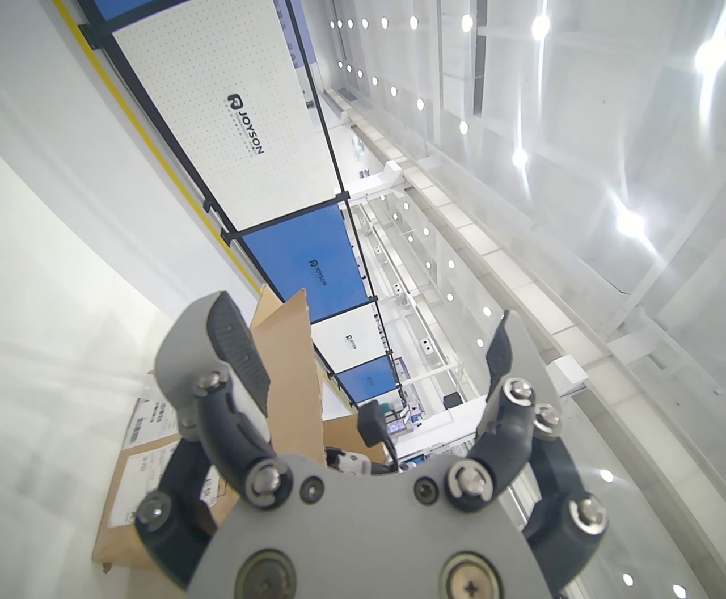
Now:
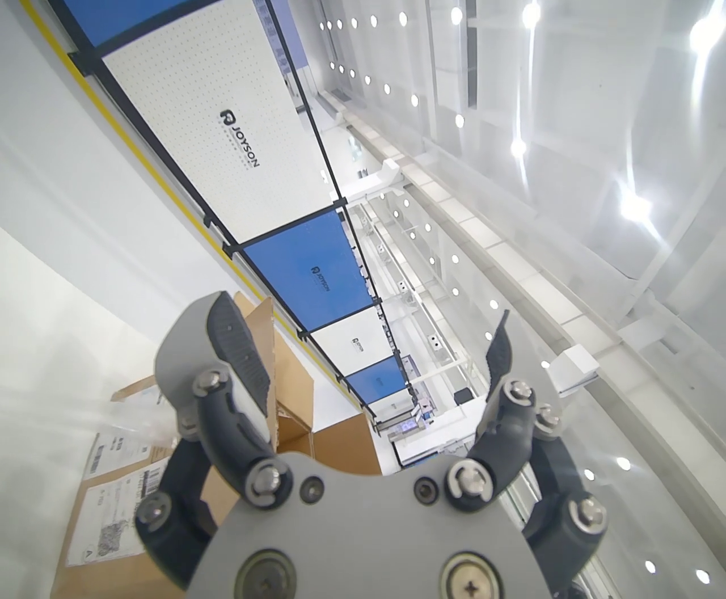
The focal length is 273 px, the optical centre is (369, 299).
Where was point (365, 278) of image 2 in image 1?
[362, 276]
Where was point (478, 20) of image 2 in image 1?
[488, 28]
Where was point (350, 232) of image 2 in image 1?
[351, 229]
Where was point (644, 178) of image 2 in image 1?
[639, 194]
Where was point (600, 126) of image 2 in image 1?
[601, 141]
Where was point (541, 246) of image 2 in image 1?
[537, 256]
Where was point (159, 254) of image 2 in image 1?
[157, 234]
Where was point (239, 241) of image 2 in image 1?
[238, 229]
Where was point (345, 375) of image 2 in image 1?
[336, 372]
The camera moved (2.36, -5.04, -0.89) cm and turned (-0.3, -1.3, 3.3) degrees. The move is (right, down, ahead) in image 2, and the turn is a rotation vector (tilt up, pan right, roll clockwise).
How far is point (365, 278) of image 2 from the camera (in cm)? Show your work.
Match in image 1: (362, 276)
Lens distortion: small
Without the rotation = (362, 276) rotated by (0.3, 1.3, -3.3) degrees = (367, 275)
Disparity in y = 275 - 278 = -3 px, too small to triangulate
Estimated depth ≈ 321.8 cm
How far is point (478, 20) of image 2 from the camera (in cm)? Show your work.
Match in image 1: (488, 28)
Lens distortion: too large to triangulate
Estimated depth ≈ 681.7 cm
